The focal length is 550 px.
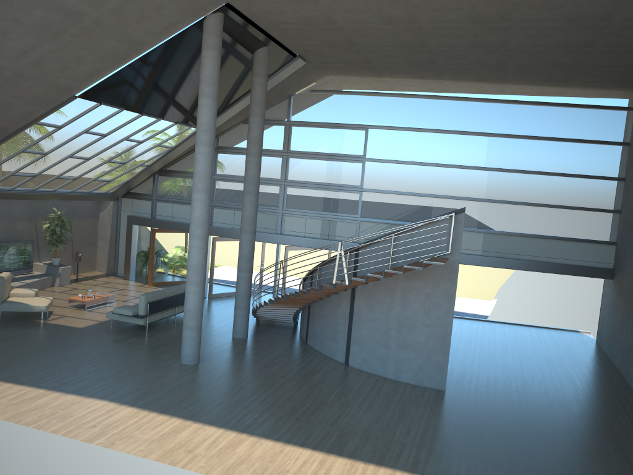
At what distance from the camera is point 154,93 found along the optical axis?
1281 cm

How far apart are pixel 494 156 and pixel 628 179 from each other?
3500mm

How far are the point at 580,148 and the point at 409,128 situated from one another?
475cm

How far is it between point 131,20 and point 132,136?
549 centimetres

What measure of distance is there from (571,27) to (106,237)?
16.5 m

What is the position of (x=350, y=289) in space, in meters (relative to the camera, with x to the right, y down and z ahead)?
(0.73, 1.12, 11.86)

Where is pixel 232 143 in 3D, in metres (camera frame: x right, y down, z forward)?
(-2.70, -3.01, 17.52)

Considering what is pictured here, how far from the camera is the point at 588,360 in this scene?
14.0m

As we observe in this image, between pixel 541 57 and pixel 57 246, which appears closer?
pixel 541 57

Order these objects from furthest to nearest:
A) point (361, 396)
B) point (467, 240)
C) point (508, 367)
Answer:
point (467, 240), point (508, 367), point (361, 396)

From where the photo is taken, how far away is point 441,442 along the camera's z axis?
8496mm

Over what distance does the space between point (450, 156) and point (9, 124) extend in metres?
11.2

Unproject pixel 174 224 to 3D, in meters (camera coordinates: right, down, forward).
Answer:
(-4.74, -0.44, 18.25)

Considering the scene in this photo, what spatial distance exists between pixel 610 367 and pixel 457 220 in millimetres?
6534

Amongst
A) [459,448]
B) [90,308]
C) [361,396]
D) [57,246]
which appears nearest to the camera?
[459,448]

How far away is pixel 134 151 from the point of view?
52.4ft

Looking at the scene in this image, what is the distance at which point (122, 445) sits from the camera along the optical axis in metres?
7.54

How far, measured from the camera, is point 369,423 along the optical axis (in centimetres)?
897

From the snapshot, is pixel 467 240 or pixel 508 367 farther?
pixel 467 240

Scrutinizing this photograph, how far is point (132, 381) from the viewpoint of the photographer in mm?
9874

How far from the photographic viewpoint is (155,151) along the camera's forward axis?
55.0 feet

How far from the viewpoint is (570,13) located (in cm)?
948

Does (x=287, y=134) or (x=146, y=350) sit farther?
(x=287, y=134)
